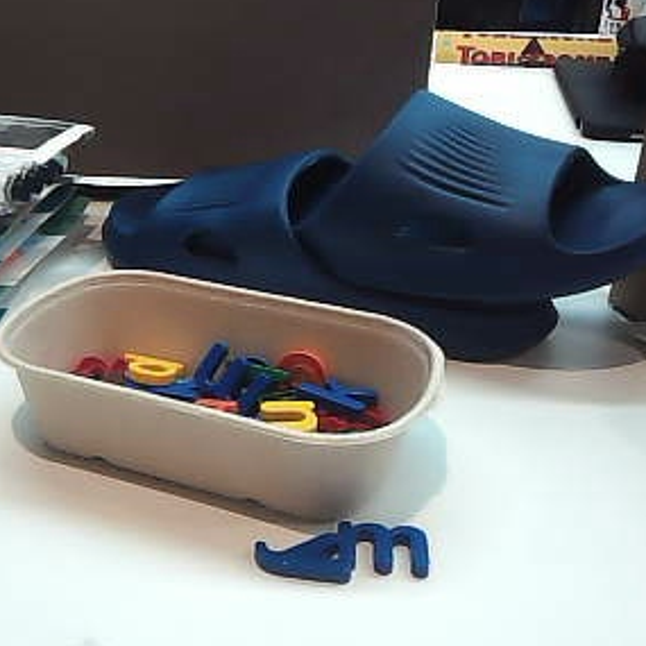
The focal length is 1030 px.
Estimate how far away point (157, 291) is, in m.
0.505
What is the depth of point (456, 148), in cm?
52.2
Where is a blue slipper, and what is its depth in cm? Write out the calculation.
Pixel: (461, 207)
Opposite edges: (346, 172), (625, 275)
Apparent size = sqrt((625 - 346)^2 + (275 - 172)^2) = 297 px
True size: about 14.3 cm
Distance = focal length * true size / apparent size = 1030 * 14.3 / 297 = 49.6 cm
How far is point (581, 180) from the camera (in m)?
0.541
